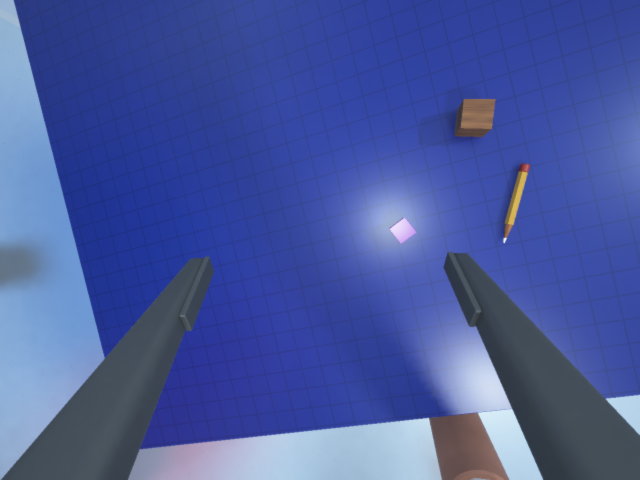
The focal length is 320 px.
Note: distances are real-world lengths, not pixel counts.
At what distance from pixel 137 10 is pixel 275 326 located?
21.10 inches

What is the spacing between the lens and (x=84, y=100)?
1.750 ft

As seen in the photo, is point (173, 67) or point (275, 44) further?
point (173, 67)

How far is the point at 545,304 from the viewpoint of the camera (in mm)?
413

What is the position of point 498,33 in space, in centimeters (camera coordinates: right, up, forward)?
(22.4, 25.9, 40.4)

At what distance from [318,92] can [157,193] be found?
0.297 m

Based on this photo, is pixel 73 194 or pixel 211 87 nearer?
pixel 211 87

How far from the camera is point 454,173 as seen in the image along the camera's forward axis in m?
0.425

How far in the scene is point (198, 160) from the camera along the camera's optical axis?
498 mm

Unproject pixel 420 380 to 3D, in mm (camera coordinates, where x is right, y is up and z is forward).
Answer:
(141, -196, 451)

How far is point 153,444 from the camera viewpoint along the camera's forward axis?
1.801 feet

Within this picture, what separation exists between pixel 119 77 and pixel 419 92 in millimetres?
467

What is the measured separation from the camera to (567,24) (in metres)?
0.389

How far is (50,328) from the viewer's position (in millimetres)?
1341

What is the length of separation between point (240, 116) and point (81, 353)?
136.1 centimetres

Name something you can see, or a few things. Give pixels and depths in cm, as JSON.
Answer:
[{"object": "pencil", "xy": [515, 198], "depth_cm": 40.3}, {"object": "block", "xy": [402, 230], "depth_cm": 41.9}]

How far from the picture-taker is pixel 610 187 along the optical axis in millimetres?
390

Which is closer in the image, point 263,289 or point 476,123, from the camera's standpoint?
point 476,123
